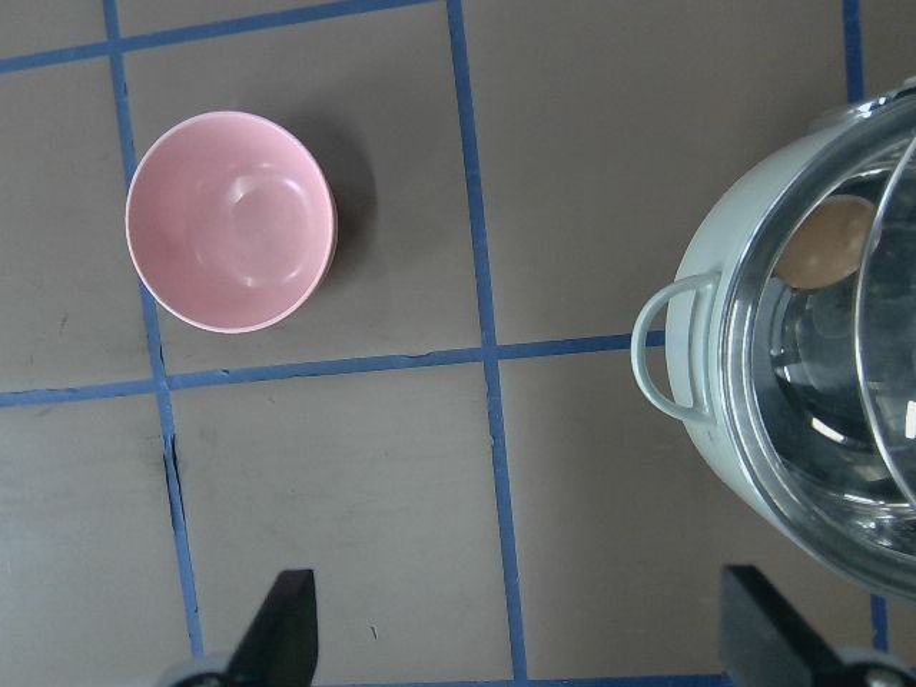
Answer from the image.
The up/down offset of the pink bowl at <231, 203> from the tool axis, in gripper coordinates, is 123 millimetres up.
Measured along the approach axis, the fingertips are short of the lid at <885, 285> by 224 millimetres.
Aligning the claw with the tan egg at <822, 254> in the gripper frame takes 177 millimetres right and 86 millimetres up.
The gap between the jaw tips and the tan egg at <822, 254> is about 278 millimetres.
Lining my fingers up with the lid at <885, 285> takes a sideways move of 229 millimetres right.
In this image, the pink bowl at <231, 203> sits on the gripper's left.
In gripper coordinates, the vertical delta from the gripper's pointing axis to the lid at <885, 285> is 69 millimetres up.
